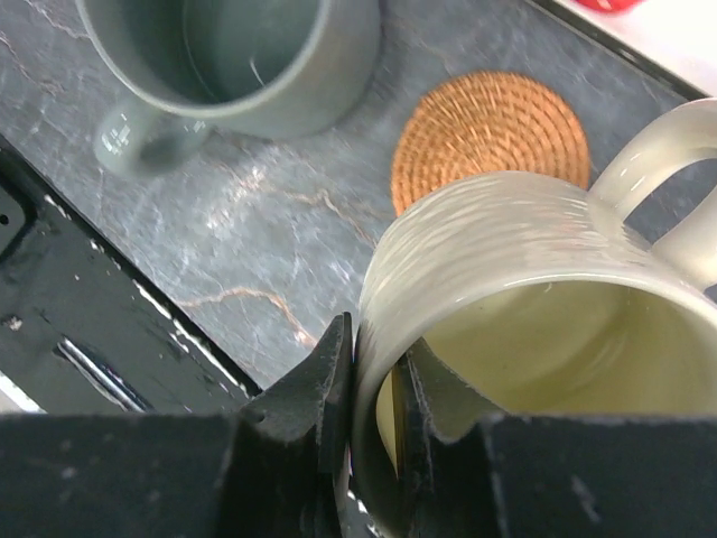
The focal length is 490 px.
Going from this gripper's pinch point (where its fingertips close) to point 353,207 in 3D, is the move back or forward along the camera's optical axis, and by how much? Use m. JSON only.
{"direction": "forward", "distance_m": 0.111}

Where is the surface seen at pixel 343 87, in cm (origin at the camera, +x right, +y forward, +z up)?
(-0.6, 21.0, 7.8)

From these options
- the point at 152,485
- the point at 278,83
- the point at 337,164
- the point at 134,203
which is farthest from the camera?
the point at 134,203

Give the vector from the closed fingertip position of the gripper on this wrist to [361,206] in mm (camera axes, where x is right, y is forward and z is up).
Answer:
(-3, 110, 50)

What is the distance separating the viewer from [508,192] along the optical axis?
138 mm

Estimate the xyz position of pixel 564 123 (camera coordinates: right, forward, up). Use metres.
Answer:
(0.100, 0.230, 0.070)

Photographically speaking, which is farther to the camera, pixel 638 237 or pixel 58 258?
pixel 58 258

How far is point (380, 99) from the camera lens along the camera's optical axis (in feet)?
0.801

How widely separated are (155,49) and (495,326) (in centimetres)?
18.0

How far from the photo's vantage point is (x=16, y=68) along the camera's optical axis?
272 mm

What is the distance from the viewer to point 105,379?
0.309 m

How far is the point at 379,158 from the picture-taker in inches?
9.90

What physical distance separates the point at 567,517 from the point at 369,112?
238mm

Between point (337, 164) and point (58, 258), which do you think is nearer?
point (337, 164)

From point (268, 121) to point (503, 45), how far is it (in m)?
0.122

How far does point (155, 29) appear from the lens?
213 mm

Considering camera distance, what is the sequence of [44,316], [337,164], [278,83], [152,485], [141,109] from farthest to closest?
[44,316]
[337,164]
[141,109]
[278,83]
[152,485]

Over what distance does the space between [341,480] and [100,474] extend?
0.058 metres

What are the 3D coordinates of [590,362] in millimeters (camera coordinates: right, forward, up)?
(81, 165, -33)

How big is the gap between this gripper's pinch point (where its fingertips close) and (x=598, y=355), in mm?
80

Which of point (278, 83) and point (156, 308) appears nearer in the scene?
point (278, 83)

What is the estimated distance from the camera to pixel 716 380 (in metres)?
0.116

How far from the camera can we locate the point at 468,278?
0.330 ft

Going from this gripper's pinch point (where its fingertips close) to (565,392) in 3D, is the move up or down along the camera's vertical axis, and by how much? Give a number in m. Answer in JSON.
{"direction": "down", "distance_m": 0.026}

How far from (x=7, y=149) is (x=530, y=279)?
31.1cm

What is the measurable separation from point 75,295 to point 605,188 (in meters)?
0.295

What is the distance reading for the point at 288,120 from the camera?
0.667ft
